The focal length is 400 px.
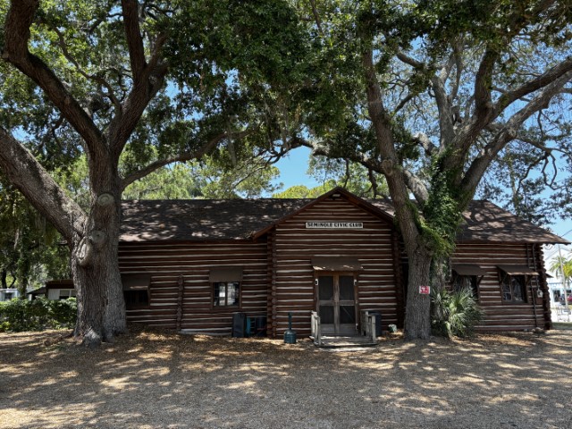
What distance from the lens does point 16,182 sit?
11.0m

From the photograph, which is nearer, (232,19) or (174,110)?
(232,19)

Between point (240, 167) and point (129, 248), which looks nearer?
point (129, 248)

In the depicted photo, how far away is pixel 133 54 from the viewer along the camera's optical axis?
489 inches

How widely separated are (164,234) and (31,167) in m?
5.06

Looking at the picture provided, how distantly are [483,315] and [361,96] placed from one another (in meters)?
8.87

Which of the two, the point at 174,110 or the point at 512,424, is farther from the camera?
the point at 174,110

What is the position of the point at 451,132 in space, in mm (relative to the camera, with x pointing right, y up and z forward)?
(6035, 2977, 14656)

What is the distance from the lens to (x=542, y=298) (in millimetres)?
16000

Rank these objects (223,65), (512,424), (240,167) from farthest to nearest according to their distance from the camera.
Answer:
1. (240,167)
2. (223,65)
3. (512,424)

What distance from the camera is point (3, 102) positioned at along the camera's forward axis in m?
14.9

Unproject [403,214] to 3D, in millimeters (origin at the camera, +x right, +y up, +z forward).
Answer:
(3817, -15, 13078)

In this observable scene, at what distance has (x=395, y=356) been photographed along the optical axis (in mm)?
10734

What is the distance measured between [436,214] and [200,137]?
9191 mm

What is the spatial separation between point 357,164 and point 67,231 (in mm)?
16660

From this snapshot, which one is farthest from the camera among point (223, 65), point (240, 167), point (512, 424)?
point (240, 167)

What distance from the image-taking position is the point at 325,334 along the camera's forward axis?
45.6ft

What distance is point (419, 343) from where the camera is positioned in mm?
12055

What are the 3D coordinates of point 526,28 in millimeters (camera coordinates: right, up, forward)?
(5725, 4429, 9570)

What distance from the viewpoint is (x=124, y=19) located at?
466 inches

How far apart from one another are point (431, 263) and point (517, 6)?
778 cm

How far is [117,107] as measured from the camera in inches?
523

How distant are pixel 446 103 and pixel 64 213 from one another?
13804mm
